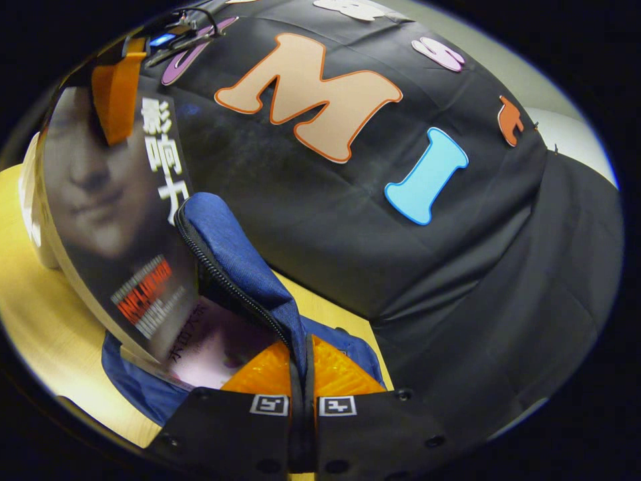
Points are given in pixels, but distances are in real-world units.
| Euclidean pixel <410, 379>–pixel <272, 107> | 106.6 cm |
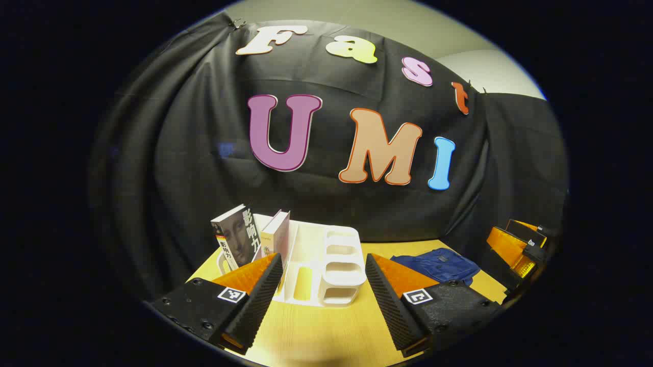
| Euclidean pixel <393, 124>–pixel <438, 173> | 37.3 cm |
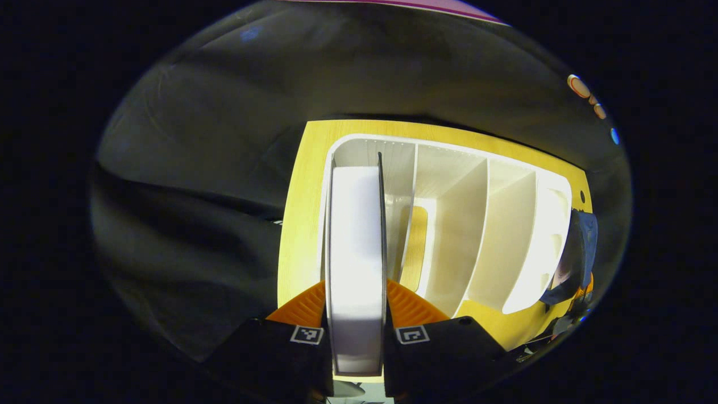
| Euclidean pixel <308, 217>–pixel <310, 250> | 6.4 cm |
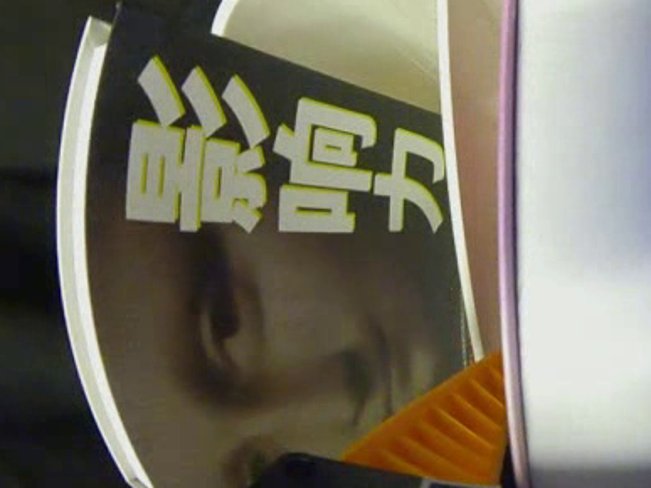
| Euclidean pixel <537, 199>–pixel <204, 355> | 9.8 cm |
